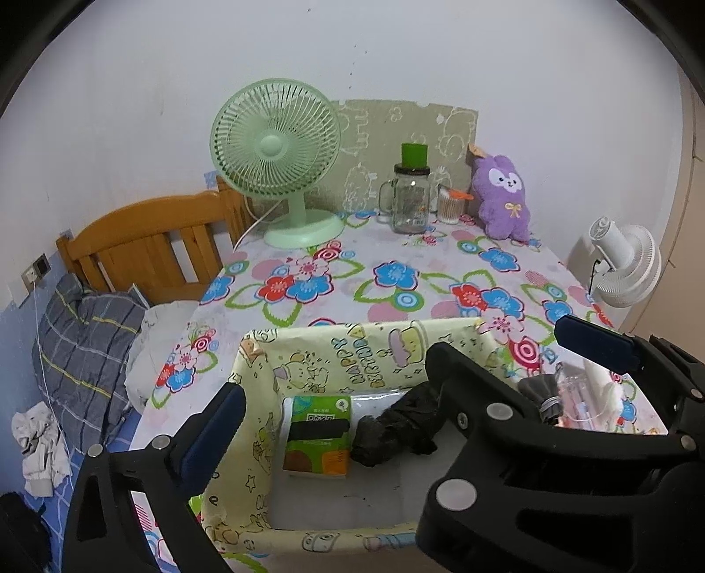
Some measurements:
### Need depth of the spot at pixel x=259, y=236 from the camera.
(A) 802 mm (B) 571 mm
(B) 571 mm

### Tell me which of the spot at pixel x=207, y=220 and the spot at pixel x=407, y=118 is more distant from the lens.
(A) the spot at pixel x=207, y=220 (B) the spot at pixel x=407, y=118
(A) the spot at pixel x=207, y=220

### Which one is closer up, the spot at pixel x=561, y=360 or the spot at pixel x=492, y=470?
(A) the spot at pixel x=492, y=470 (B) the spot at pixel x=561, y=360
(A) the spot at pixel x=492, y=470

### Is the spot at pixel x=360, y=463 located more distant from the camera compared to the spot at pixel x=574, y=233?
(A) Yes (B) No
(B) No

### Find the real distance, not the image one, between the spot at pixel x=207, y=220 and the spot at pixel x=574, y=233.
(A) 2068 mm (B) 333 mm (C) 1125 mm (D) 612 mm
(C) 1125 mm

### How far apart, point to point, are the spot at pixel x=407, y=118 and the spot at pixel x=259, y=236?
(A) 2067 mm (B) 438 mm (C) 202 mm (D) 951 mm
(B) 438 mm

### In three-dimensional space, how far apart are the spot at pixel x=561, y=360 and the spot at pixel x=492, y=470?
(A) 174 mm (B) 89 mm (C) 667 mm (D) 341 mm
(D) 341 mm

